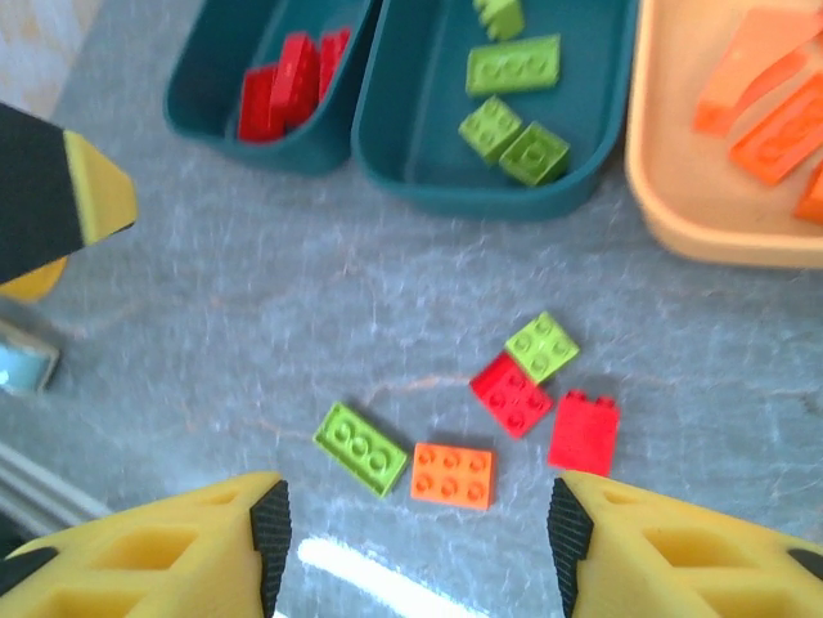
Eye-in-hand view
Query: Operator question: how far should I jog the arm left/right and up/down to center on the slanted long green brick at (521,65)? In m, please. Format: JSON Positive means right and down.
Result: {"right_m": 0.074, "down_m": -0.070}
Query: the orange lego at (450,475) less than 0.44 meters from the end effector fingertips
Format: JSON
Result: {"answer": true}
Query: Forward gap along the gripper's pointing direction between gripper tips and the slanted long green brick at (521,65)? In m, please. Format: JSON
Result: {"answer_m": 0.324}
